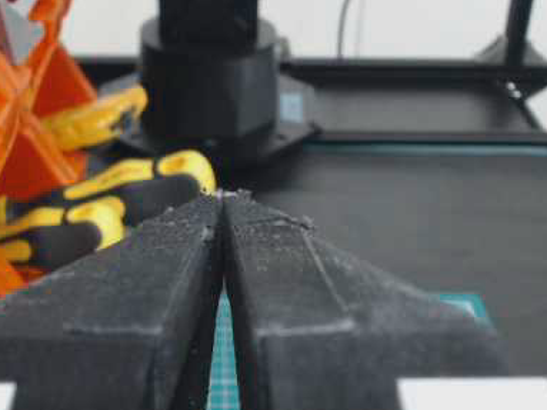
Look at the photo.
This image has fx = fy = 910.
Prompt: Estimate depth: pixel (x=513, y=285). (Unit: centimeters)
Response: Looks like 63.1 centimeters.

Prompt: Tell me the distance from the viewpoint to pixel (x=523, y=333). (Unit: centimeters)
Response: Roughly 58.8 centimeters.

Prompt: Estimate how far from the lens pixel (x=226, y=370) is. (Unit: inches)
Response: It's about 21.1 inches away.

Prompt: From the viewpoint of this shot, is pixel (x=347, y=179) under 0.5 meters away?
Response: No.

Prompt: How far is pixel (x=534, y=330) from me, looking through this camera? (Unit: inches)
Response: I'd estimate 23.2 inches.

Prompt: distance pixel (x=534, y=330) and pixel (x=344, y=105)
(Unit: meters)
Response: Approximately 0.359 meters.

